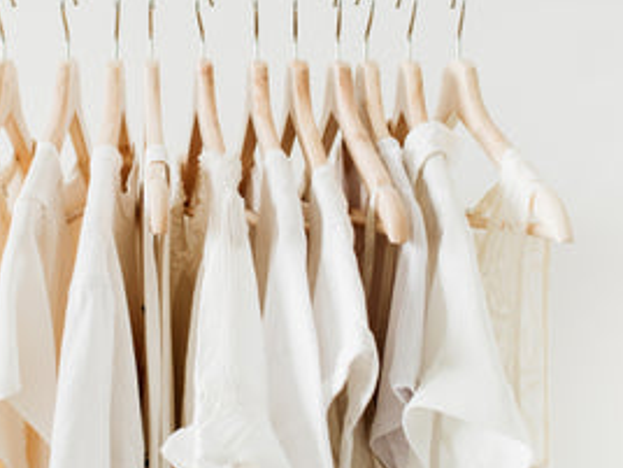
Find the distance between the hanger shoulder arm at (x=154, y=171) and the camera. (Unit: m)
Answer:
1.46
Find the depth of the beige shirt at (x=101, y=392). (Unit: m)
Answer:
1.39
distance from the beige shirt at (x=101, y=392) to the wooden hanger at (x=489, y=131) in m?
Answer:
0.50
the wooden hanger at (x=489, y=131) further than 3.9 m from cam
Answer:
No
